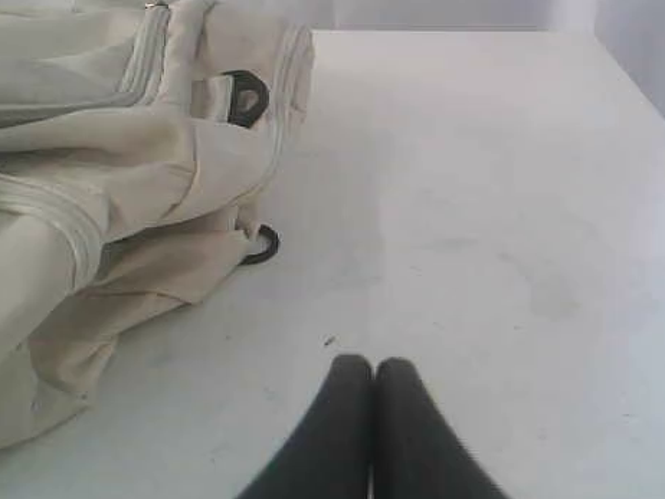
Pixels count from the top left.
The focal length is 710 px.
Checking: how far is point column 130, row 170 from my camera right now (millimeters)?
~270 mm
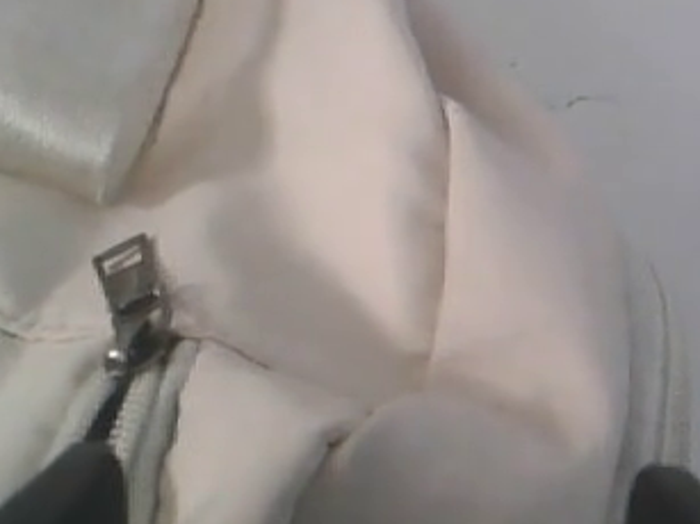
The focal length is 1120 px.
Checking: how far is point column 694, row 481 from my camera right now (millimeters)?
~111 mm
